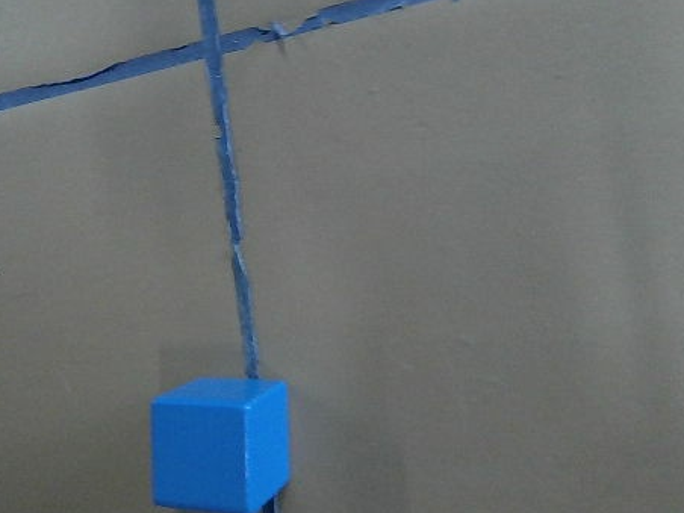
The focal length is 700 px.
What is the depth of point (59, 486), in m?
0.396
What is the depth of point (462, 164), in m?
0.325
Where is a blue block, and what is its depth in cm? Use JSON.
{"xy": [220, 430], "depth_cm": 30.8}
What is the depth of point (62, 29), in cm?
40.0
